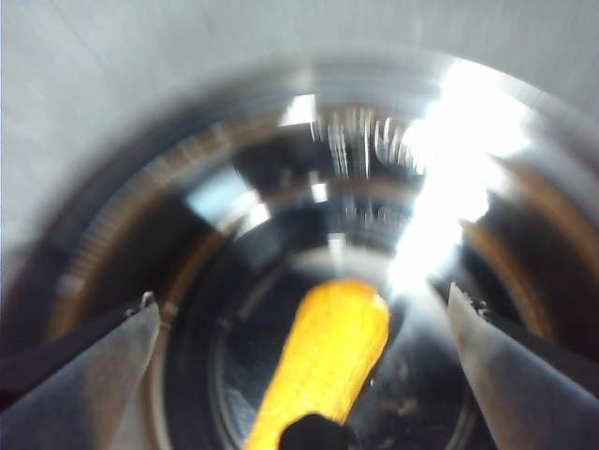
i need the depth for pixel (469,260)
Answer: 21 cm
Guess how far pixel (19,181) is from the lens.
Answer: 35 cm
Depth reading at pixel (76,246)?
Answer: 18 cm
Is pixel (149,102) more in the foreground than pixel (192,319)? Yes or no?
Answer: No
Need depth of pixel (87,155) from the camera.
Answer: 34 cm
